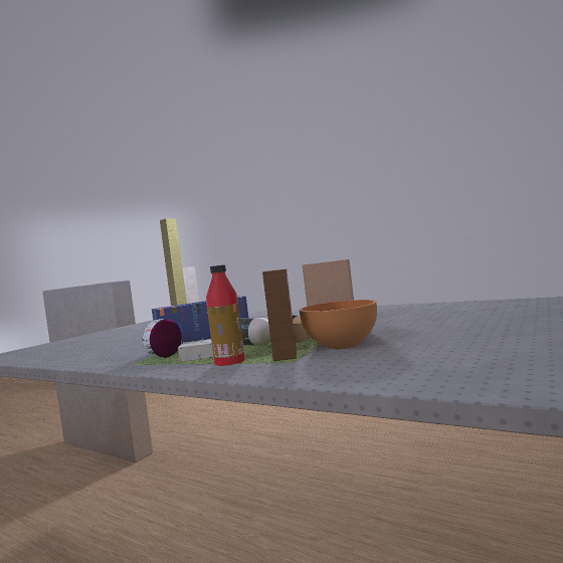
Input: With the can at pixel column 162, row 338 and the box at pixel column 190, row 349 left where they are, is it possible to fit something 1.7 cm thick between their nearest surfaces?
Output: yes
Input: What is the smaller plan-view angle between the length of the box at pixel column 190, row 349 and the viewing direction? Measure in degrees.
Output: 88 deg
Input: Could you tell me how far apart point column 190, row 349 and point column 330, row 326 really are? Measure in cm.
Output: 30.1 cm
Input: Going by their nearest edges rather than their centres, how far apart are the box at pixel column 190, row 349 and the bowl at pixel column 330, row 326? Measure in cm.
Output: 17.0 cm
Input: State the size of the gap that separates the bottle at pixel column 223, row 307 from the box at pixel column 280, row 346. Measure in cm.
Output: 5.8 cm
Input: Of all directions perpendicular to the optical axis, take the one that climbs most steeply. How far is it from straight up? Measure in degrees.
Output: 2 deg
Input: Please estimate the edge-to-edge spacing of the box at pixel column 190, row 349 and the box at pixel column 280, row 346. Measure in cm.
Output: 11.1 cm
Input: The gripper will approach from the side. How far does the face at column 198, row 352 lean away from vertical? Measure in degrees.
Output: 0 deg
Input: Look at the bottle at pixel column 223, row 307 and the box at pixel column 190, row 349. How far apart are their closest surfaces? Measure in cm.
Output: 2.9 cm
